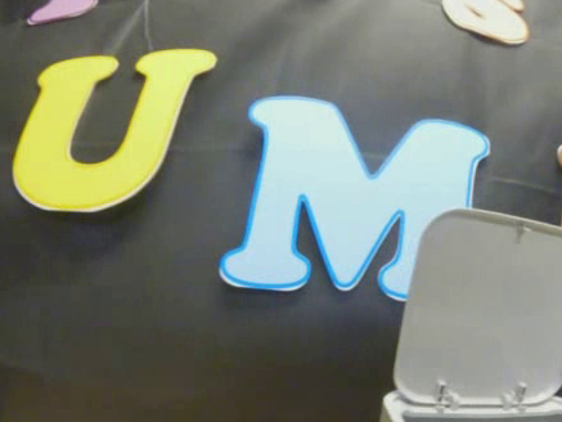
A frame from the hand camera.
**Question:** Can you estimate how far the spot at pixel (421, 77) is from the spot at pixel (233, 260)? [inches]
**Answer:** Straight-line distance, the spot at pixel (233, 260) to the spot at pixel (421, 77): 18.7 inches.

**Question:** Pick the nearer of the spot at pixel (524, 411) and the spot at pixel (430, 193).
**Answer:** Of the spot at pixel (524, 411) and the spot at pixel (430, 193), the shallower in depth is the spot at pixel (524, 411).

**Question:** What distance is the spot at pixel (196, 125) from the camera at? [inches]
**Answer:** The spot at pixel (196, 125) is at a depth of 25.4 inches.

